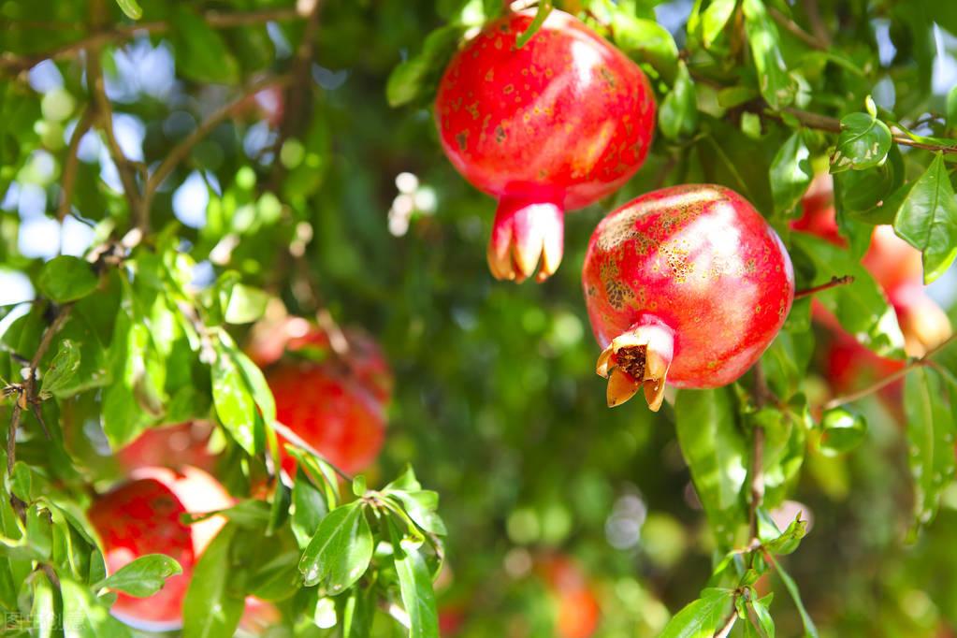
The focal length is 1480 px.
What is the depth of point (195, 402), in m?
0.601
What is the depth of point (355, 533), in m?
0.543
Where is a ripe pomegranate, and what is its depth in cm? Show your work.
Pixel: (543, 129)
Edge pixels: (522, 281), (556, 10)
Apparent span = sqrt((556 - 522)^2 + (281 - 10)^2) = 273 px
Real span: about 10.3 cm
Distance = focal length * real span / apparent span = 1480 * 10.3 / 273 = 55.8 cm
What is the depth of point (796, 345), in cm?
62.1
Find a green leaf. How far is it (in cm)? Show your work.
Pixel: (715, 456)
Edge pixels: (702, 392), (732, 542)
Apparent span = sqrt((732 - 702)^2 + (542 - 392)^2) = 153 px
Real span: about 6.0 cm
Distance = focal length * real span / apparent span = 1480 * 6.0 / 153 = 58.0 cm
